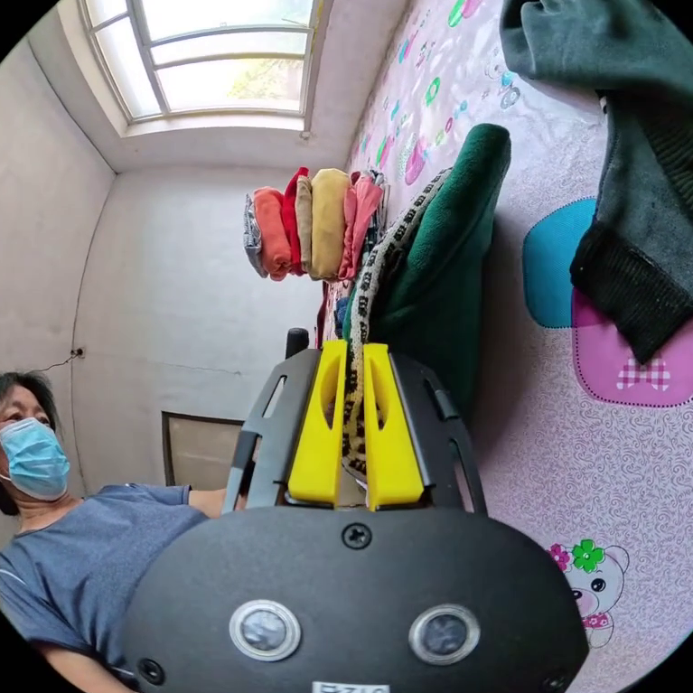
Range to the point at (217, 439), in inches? 96.2 in
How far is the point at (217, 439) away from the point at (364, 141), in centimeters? 314.7 cm
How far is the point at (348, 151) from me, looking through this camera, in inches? 92.9 in
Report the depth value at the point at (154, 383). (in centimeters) 230.1 cm
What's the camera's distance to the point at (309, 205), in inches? 37.4 in
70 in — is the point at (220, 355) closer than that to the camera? no
